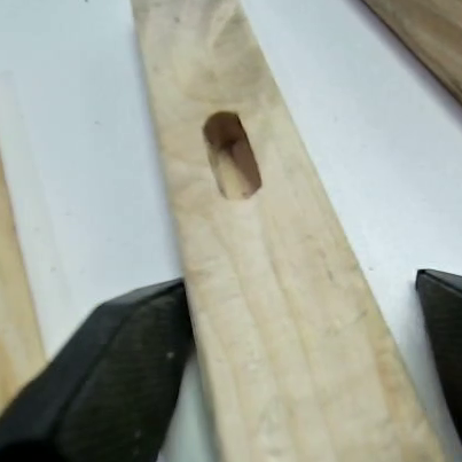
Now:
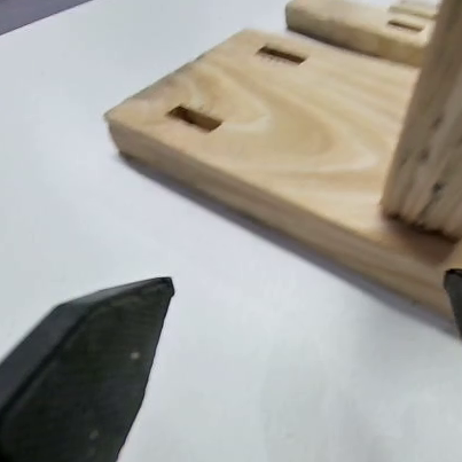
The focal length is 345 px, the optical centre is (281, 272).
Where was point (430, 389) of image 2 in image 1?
out of view
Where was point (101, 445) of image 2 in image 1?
on the gripper
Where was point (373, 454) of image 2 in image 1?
out of view
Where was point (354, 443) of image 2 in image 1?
out of view
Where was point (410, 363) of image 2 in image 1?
out of view
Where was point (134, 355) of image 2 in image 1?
on the gripper
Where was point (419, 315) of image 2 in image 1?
out of view
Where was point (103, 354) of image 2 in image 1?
on the gripper
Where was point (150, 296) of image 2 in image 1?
on the gripper
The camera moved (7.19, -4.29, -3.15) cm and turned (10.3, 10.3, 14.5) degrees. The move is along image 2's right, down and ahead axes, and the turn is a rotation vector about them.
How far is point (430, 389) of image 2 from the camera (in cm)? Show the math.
Match in image 1: out of view, so can't triangulate
Depth ≈ 14.8 cm
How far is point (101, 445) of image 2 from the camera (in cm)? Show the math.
Match in image 1: it moves with the camera, so can't triangulate
Depth ≈ 6.6 cm
